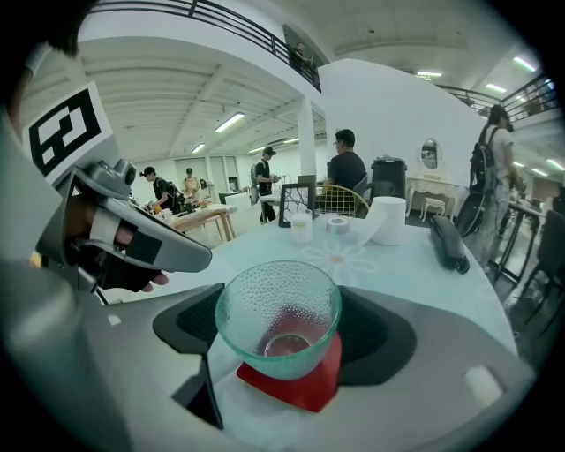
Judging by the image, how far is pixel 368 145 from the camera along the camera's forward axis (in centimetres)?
212.6

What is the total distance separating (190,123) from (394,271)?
4.096 metres

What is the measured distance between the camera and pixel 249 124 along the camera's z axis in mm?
3454

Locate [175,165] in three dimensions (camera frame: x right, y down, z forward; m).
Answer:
(-4.140, -2.279, 4.169)

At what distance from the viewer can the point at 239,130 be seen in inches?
146.73

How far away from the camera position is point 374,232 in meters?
0.255

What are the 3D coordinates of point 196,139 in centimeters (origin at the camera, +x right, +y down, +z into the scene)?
(-288.9, -286.2, 366.2)

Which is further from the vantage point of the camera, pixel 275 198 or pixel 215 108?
pixel 215 108

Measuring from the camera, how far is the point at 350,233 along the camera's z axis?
0.345 meters

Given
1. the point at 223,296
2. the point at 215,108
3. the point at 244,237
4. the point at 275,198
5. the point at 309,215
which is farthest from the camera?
the point at 215,108

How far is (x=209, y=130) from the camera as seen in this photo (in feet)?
10.725

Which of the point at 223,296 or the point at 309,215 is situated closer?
the point at 223,296

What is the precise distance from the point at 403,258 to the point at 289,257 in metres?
0.245

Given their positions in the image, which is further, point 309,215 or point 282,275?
point 309,215

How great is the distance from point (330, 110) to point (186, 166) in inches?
209.61

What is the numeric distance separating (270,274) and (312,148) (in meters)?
2.679

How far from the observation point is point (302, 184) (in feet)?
1.439

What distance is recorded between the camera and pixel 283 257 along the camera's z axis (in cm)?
28.4

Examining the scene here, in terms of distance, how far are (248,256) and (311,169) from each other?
2.451 metres

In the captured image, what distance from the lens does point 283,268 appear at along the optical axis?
0.325 feet

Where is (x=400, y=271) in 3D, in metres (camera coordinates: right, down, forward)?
(0.215, 0.086, 0.186)

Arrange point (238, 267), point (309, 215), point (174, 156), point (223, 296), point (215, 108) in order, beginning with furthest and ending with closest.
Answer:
1. point (174, 156)
2. point (215, 108)
3. point (309, 215)
4. point (238, 267)
5. point (223, 296)

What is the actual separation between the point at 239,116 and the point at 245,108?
44.7 cm
